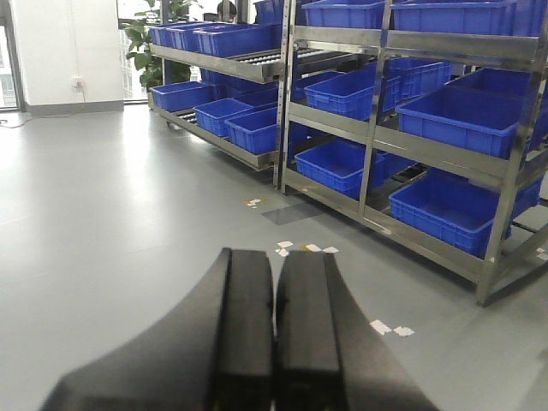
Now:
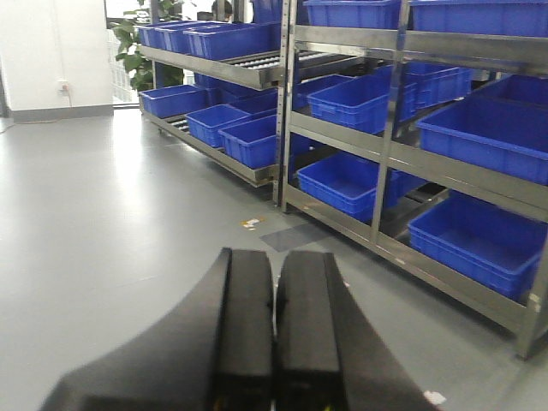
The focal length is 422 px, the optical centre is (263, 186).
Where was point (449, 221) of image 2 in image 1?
[427, 196]
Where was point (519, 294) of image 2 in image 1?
[479, 250]
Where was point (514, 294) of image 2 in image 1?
[474, 251]
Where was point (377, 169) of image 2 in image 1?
[364, 151]
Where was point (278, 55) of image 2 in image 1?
[279, 52]
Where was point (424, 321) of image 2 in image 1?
[402, 278]
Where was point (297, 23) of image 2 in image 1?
[296, 24]
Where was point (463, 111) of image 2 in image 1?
[439, 99]
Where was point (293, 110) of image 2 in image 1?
[292, 100]
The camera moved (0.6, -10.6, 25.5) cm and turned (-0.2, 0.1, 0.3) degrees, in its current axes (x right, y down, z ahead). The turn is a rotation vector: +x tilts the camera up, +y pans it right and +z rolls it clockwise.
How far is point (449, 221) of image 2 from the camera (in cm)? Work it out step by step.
In image 1: (427, 196)
Lens distortion: small
With the camera's turn undone = (427, 196) rotated by (0.2, -0.1, -0.3) degrees = (426, 194)
Disparity in y = 194 − 221 = -27 px
Pixels from centre = 194 − 186 = 8 px
Depth = (focal length × move down − pixels from centre × move ahead) ÷ disparity = (422 × (-10.6) − 8 × 25.5) ÷ (-27) = (-4473.2 − 204) ÷ (-27) = -4677.2 ÷ (-27) = 173.2 cm
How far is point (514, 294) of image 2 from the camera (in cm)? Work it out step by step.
In image 1: (474, 251)
Lens distortion: small
With the camera's turn undone = (474, 251) rotated by (0.2, -0.1, -0.3) degrees = (473, 248)
Disparity in y = 248 − 294 = -46 px
Pixels from centre = 248 − 186 = 62 px
Depth = (focal length × move down − pixels from centre × move ahead) ÷ disparity = (422 × (-10.6) − 62 × 25.5) ÷ (-46) = (-4473.2 − 1581) ÷ (-46) = -6054.2 ÷ (-46) = 131.6 cm
